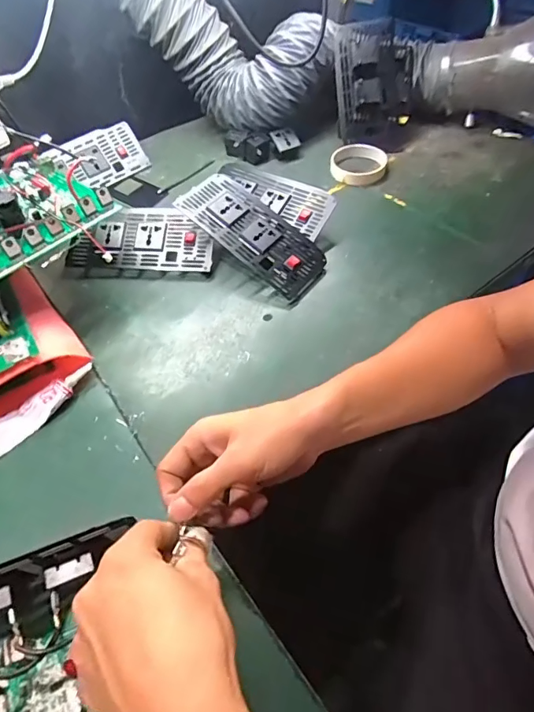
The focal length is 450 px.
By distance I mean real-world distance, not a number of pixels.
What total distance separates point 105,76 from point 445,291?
2.003 feet

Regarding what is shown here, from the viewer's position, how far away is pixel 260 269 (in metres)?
0.55

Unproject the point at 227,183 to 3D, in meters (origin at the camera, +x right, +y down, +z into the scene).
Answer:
(-0.053, -0.226, 0.588)

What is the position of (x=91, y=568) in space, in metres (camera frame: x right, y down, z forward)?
(-0.123, 0.148, 0.316)

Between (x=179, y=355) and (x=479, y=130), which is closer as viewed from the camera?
(x=179, y=355)

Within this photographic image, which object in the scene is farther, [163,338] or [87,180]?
[87,180]

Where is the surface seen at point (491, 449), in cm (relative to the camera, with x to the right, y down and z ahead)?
(27.6, 11.4, 57.1)

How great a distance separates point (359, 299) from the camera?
1.789 ft

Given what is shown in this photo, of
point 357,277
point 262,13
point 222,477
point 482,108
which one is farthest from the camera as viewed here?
point 262,13

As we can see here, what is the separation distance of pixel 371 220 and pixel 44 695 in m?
0.60

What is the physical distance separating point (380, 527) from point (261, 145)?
23.21 inches

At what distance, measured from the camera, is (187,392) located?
47.6 centimetres

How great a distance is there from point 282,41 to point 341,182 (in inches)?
8.88

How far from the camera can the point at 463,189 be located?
26.07 inches

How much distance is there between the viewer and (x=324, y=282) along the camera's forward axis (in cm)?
56.0

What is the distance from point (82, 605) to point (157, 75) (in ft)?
2.53

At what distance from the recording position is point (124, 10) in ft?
2.08

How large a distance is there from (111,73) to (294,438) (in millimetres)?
681

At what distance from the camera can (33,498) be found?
409mm

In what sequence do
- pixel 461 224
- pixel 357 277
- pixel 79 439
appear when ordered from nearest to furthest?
pixel 79 439 → pixel 357 277 → pixel 461 224

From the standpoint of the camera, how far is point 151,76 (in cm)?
72.3

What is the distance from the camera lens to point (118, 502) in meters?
0.41
